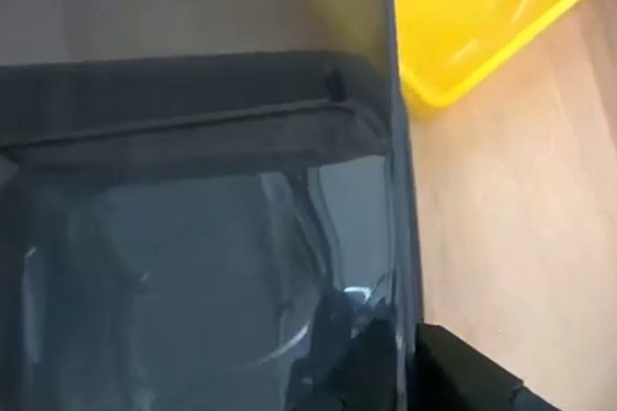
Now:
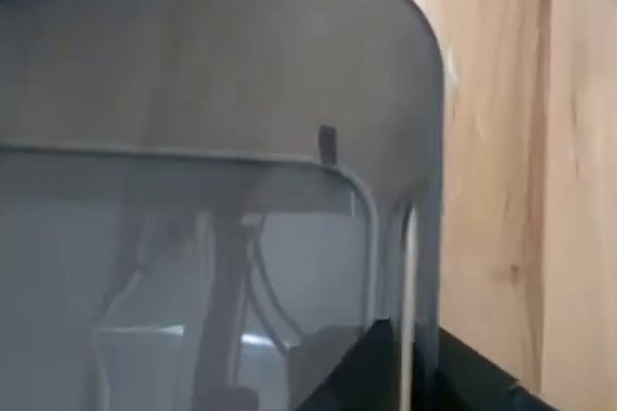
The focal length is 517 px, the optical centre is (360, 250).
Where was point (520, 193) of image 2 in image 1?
out of view
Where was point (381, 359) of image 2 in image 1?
on the gripper
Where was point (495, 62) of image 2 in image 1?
out of view
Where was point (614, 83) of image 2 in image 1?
out of view
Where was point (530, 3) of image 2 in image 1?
out of view
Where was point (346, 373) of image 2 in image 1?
on the gripper
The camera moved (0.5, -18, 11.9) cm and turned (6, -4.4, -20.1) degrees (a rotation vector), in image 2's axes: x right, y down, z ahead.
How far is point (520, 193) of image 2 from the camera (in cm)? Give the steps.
Same point in image 1: out of view, so can't triangulate
Depth by eye ≈ 17.5 cm
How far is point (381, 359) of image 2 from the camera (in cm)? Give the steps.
Same point in image 1: it moves with the camera, so can't triangulate
Depth by eye ≈ 8.3 cm
